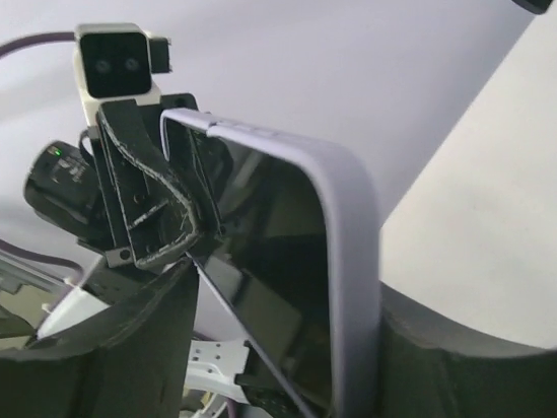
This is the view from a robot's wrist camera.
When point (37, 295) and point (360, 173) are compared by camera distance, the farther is point (37, 295).
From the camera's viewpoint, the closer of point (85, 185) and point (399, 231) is point (85, 185).
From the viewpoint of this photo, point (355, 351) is 81 millimeters away.
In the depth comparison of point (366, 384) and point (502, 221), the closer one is point (366, 384).
